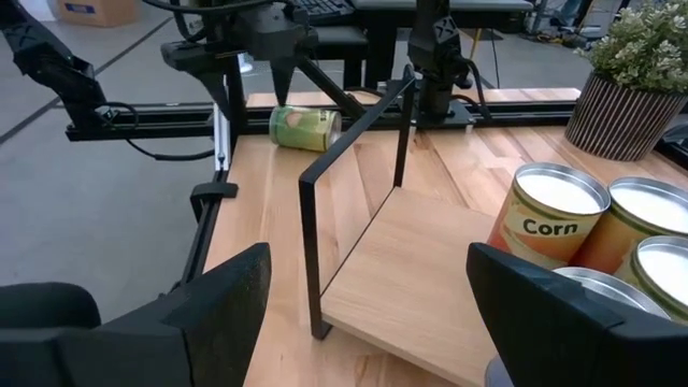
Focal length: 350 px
Of the two, the spot at (672, 294) and the spot at (109, 56), which is closest to the camera?
spot at (672, 294)
Of the two, the spot at (616, 214) and the spot at (593, 23), which is closest to the camera?
spot at (616, 214)
Of the two, the spot at (360, 161) and the spot at (130, 38), which is closest to the camera?
spot at (360, 161)
How far off is the spot at (360, 161) from the spot at (616, 214)? Use metres. Leave out the unit.
0.350
How far off is the spot at (298, 254) from whoever took this picture? Use metres. Leave out the unit.
0.397
